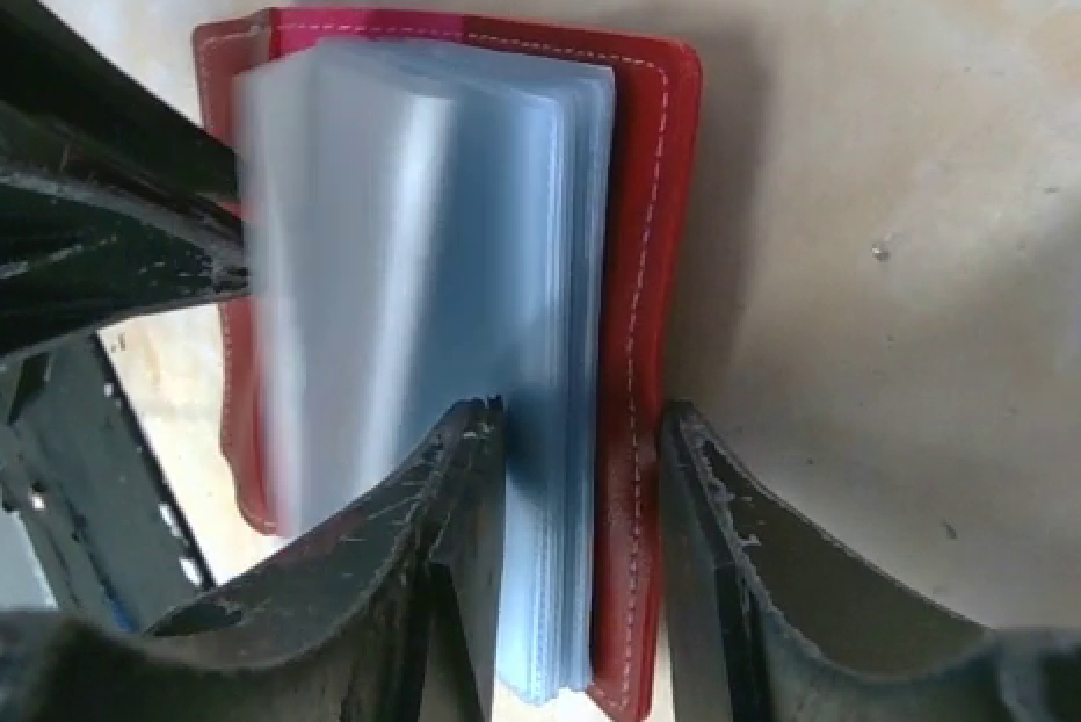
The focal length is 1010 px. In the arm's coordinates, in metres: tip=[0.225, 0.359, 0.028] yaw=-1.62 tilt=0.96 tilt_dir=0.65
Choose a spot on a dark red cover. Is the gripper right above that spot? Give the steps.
Dark red cover: at (655, 66)
Spot straight below the gripper: (577, 421)
Offset right in the picture ≈ 0.010 m
Offset up in the picture ≈ 0.052 m
Picture right, in the arm's axes = (cos(yaw), sin(yaw)) = (cos(-1.62), sin(-1.62)) = (-0.049, -0.999)
Picture up, in the arm's axes = (-sin(yaw), cos(yaw)) = (0.999, -0.049)
Move = offset right × picture right + offset up × picture up = 0.010 × (-0.049, -0.999) + 0.052 × (0.999, -0.049) = (0.051, -0.013) m
Target = tip + move = (0.225, 0.359) + (0.051, -0.013) = (0.276, 0.346) m
Length of the move = √(0.051² + (-0.013)²) = 0.053 m
Lined up (within 0.02 m)? 0.053 ≥ 0.02, so no
